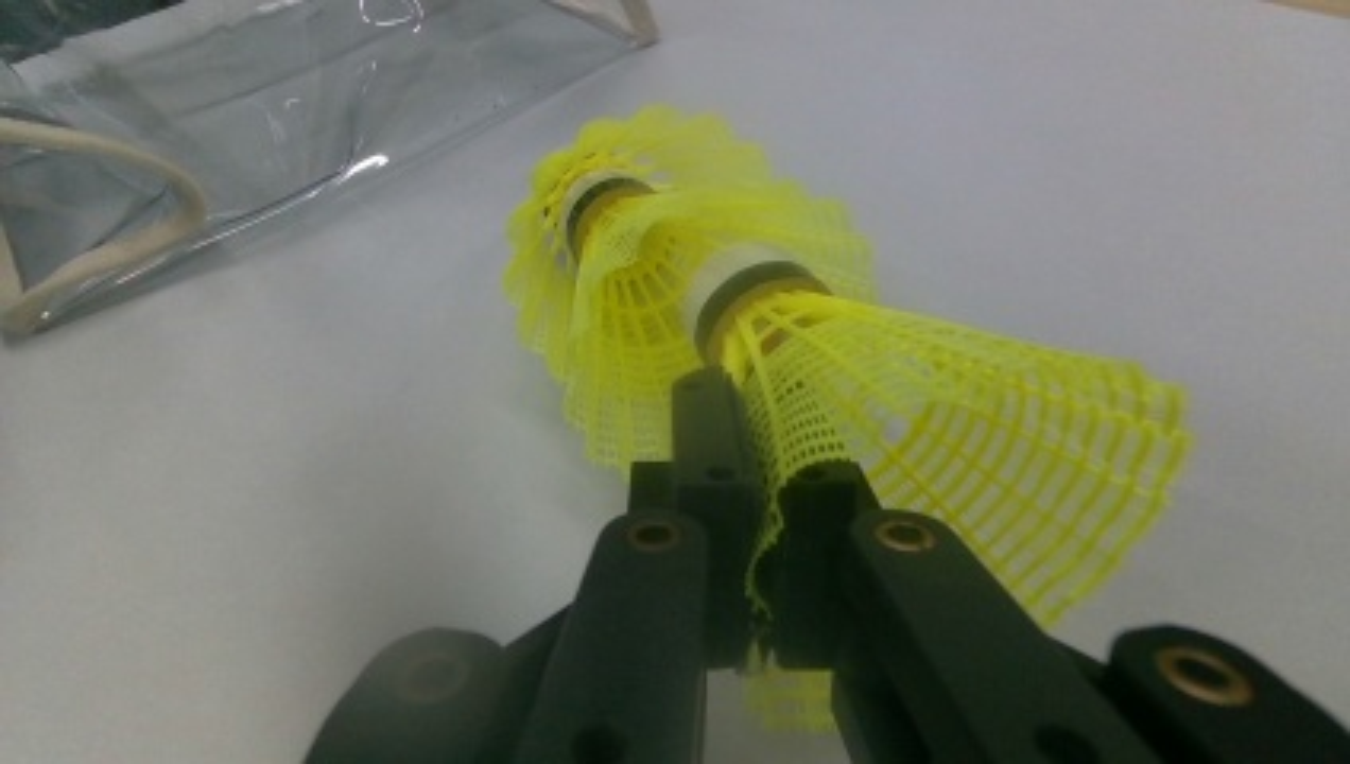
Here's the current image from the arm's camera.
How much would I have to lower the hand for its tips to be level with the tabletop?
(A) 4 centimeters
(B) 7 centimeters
A
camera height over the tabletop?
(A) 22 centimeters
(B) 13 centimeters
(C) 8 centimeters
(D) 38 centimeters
B
